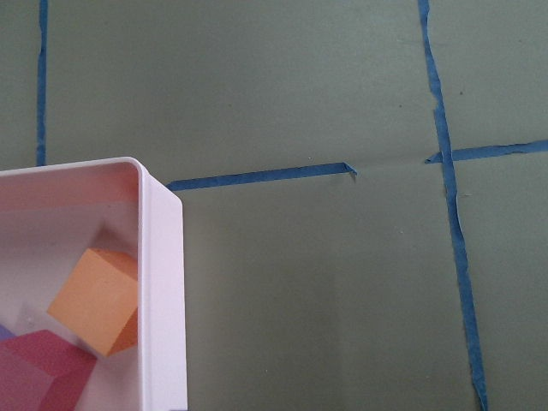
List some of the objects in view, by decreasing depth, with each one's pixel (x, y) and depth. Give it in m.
- blue tape strip: [41, 107]; 0.419 m
- pink plastic bin: [50, 216]; 0.394 m
- purple block: [4, 334]; 0.373 m
- blue tape strip: [330, 169]; 0.369 m
- blue tape strip: [473, 151]; 0.355 m
- blue tape strip: [461, 259]; 0.342 m
- orange cube: [98, 301]; 0.312 m
- purple block: [40, 371]; 0.311 m

